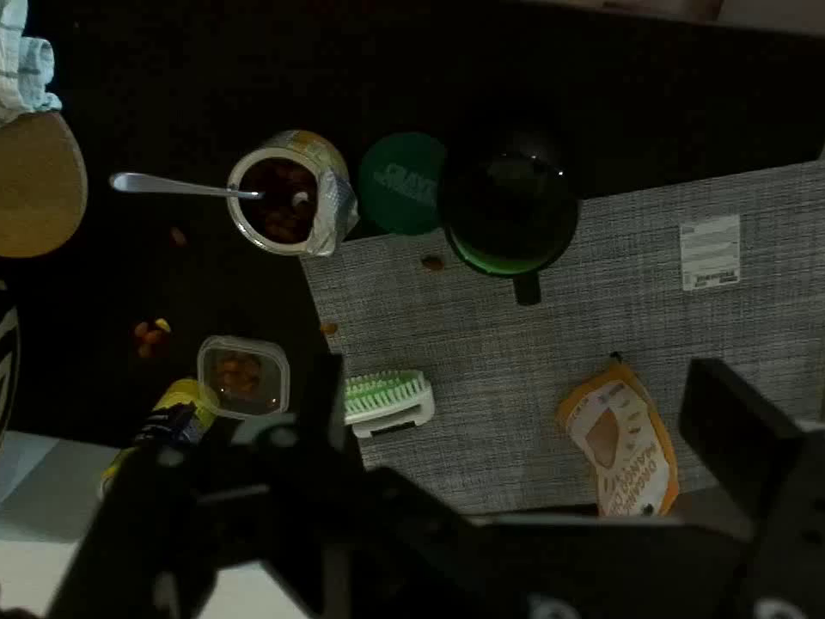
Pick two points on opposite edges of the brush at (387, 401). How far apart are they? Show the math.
Real size: about 5.9 cm
Endpoints: (382, 371), (393, 428)
Size in the image = sqrt((393 - 382)^2 + (428 - 371)^2) = 58 px
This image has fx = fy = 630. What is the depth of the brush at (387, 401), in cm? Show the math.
Distance from the camera = focal length * real size / size in the image = 630 * 5.9 / 58 = 64.1 cm
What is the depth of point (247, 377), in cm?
63.9
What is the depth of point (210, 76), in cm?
50.4
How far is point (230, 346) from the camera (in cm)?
62.3
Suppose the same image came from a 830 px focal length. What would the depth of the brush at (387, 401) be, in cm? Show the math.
Distance from the camera = focal length * real size / size in the image = 830 * 5.9 / 58 = 84.4 cm
